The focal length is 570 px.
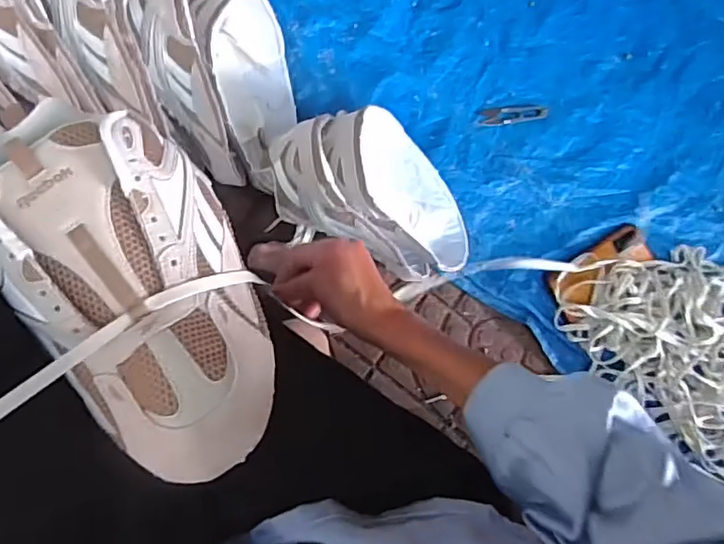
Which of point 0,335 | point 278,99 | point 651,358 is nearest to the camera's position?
point 0,335

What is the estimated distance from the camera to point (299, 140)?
626 millimetres

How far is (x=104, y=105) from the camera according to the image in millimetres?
580

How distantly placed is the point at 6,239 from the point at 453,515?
0.309 meters

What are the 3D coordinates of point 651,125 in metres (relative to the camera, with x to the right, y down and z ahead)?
(0.432, -0.220, 0.880)

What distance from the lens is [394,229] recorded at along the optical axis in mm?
649

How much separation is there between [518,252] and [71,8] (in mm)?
619

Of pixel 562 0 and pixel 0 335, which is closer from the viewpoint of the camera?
pixel 0 335

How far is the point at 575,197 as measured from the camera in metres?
0.837

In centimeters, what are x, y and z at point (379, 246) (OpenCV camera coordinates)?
(1.9, -2.9, 64.8)

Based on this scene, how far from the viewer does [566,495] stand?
0.367 m

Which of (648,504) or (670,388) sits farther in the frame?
(670,388)

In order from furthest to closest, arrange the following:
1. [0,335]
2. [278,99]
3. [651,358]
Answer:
[651,358] > [278,99] > [0,335]

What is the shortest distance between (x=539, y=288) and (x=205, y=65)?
0.528 meters

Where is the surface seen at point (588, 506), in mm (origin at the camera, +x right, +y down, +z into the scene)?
(134, 138, 354)

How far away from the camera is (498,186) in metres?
0.801

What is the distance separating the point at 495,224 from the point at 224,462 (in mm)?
584

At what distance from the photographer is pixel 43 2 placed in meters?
0.532

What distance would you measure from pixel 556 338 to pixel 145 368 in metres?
0.630

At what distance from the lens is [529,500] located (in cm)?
42.1

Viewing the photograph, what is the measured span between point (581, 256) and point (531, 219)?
0.278 ft

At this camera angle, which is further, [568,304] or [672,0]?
[672,0]

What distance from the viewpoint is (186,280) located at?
33.2 centimetres
